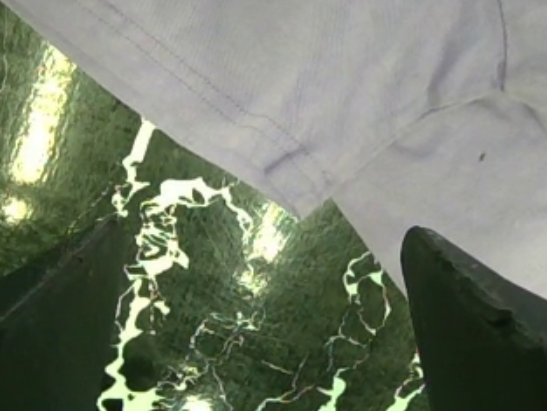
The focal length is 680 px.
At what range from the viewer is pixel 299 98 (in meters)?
0.26

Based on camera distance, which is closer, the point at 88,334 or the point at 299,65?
the point at 88,334

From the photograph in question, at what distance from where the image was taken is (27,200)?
0.931 feet

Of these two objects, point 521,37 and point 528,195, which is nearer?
point 521,37

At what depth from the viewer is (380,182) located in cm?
28.8

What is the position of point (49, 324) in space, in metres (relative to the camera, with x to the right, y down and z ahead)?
(-0.034, 0.018, 0.104)

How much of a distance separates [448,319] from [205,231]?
0.610 feet

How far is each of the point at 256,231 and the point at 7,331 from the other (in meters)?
0.21

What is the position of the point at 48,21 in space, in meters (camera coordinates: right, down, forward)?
(-0.085, -0.070, 0.253)

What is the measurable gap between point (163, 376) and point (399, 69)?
0.18 meters

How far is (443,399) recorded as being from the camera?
12.4cm

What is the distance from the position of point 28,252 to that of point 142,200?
55 mm

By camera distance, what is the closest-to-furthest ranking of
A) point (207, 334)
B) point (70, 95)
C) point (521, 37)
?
point (521, 37) < point (70, 95) < point (207, 334)

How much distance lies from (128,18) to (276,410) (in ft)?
0.65

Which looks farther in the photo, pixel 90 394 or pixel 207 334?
pixel 207 334

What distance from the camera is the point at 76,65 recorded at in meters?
0.26

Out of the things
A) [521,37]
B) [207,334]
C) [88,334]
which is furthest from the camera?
[207,334]

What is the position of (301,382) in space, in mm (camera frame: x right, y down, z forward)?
(13, 84, 332)

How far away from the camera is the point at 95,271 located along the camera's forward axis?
12.7 cm

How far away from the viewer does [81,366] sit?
0.397 feet

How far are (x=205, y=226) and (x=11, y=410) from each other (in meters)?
0.20

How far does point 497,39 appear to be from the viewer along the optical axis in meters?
0.24

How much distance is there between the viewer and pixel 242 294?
1.015 ft
